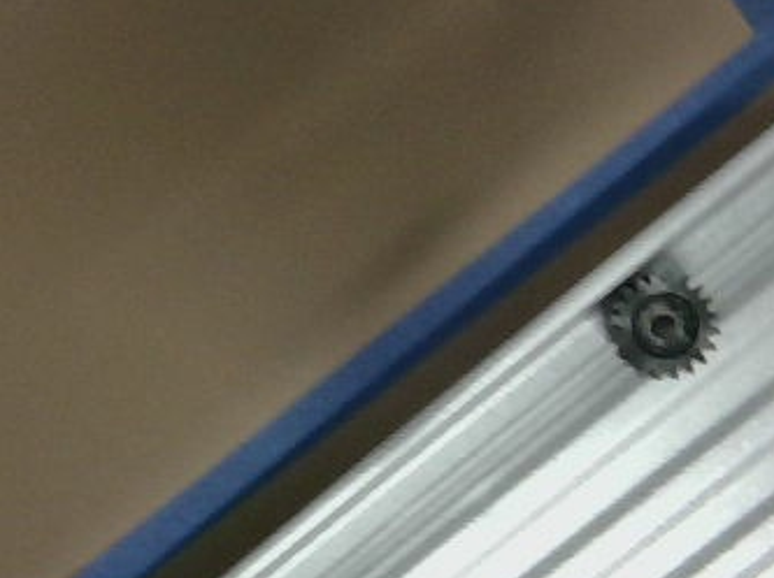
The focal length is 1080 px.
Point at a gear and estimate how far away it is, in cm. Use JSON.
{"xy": [656, 312], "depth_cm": 21.4}
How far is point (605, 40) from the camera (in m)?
0.218
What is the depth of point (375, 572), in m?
0.231
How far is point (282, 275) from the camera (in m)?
0.225
